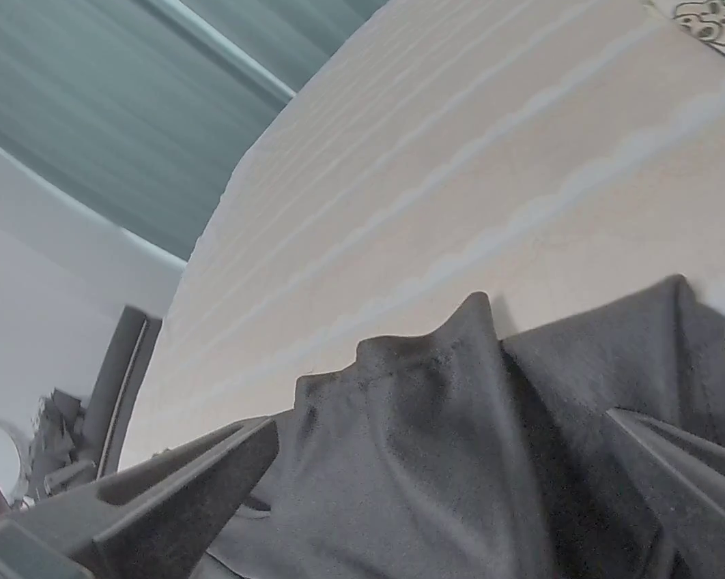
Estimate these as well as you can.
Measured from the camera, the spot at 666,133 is 4.0 in away.
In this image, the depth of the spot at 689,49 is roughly 3.9 in.
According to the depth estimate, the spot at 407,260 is 8.3 in from the camera.
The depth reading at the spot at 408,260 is 8.2 in.
